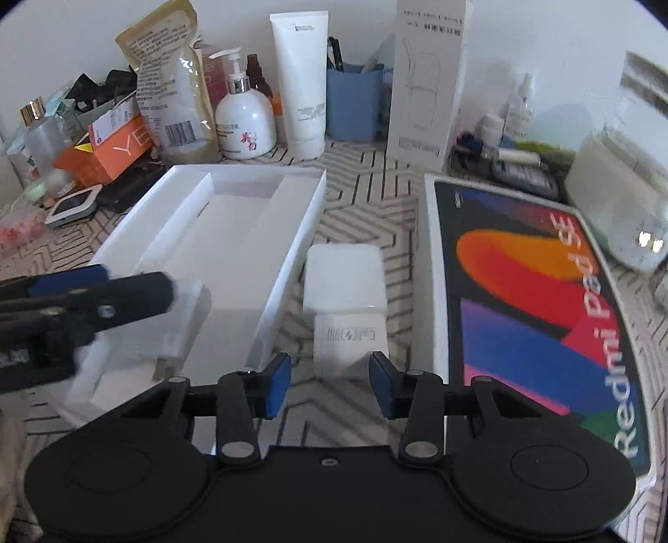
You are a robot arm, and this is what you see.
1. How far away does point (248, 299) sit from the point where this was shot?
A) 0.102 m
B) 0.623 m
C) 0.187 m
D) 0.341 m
C)
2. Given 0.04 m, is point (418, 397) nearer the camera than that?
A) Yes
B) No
B)
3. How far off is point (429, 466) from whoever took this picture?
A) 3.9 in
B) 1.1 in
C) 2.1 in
C)
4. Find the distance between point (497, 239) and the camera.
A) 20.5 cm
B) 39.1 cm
A)
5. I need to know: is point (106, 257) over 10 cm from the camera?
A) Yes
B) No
A)
